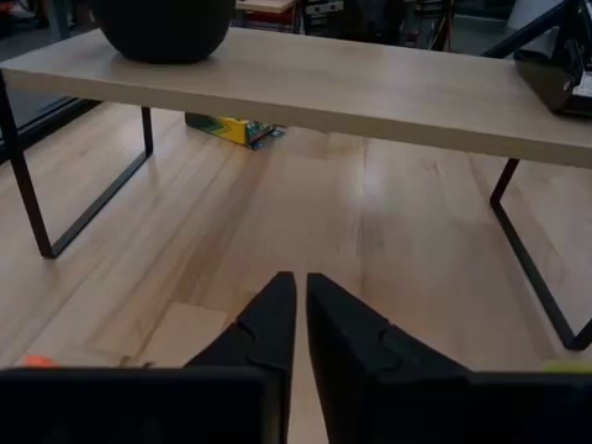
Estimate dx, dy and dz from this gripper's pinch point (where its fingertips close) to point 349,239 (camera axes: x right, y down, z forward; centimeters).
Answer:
(4.5, -0.4, 26.0)

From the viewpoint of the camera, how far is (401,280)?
0.33 m

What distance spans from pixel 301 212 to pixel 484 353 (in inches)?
7.74

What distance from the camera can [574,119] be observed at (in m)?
0.25

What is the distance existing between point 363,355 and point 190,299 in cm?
24.4

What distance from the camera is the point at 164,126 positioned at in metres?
0.53

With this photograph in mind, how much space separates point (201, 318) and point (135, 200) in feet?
0.55

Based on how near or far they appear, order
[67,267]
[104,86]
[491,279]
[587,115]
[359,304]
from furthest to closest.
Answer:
[491,279], [67,267], [587,115], [104,86], [359,304]

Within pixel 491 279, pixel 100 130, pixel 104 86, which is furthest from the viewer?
pixel 100 130

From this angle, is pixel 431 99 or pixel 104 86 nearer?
pixel 104 86

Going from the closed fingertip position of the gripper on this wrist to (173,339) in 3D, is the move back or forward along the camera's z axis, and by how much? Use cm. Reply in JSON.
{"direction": "forward", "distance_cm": 14.9}

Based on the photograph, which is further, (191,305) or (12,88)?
(191,305)

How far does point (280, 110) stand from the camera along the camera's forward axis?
0.22 metres

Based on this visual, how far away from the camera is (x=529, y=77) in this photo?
309 millimetres

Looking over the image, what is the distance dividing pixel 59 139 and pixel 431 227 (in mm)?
436

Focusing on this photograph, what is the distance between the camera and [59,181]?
0.39 meters

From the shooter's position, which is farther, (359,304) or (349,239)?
(349,239)

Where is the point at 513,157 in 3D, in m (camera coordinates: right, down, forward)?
(0.117, -0.035, 0.222)

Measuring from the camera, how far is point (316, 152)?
51.1 centimetres

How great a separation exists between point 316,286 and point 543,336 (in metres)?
0.28

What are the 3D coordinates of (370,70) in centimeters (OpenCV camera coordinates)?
(5.4, -11.0, 29.5)

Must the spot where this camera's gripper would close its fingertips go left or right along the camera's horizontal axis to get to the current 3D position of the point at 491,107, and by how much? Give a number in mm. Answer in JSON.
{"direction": "right", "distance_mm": 118}

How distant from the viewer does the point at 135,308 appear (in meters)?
0.28

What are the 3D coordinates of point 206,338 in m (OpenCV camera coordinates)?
(-0.060, 0.078, 0.263)

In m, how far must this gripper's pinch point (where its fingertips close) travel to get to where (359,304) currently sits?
0.03

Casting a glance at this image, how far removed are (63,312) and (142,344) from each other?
2.54 inches

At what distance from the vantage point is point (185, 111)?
0.22m
